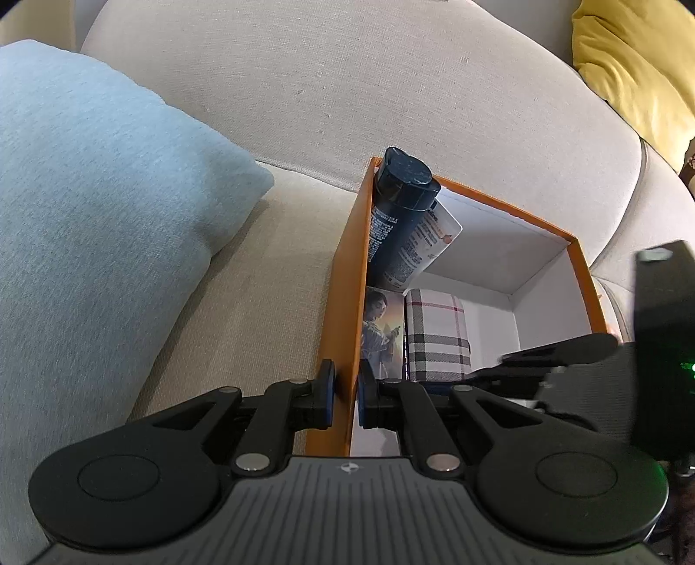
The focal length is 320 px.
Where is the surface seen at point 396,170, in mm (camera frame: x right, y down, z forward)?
(29, -76, 192)

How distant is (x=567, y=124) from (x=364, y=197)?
37.6cm

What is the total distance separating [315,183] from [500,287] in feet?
0.84

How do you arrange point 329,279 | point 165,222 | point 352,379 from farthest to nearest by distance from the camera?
point 329,279 > point 165,222 > point 352,379

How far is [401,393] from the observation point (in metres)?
0.10

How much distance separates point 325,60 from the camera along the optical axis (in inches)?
12.87

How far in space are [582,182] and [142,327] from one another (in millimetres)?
582

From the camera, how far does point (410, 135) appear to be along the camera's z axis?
38.5 cm

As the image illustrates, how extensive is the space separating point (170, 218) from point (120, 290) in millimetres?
71

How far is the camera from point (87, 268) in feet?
0.52

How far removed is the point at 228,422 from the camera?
0.260ft

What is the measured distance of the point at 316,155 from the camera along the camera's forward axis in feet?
1.34

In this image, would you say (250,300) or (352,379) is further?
(250,300)

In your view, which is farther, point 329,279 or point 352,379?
point 329,279

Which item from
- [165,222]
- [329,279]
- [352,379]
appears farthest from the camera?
[329,279]

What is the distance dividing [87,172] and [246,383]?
20.2 centimetres

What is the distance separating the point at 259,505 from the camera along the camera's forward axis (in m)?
0.05

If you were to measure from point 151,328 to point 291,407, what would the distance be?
0.541 feet

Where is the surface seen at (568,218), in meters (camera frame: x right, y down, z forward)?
(0.357, -0.119, 0.433)

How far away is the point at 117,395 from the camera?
0.539ft

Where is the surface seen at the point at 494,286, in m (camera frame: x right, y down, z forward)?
(0.165, -0.006, 0.345)

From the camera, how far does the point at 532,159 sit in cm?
38.3

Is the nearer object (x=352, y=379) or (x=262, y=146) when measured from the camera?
(x=352, y=379)
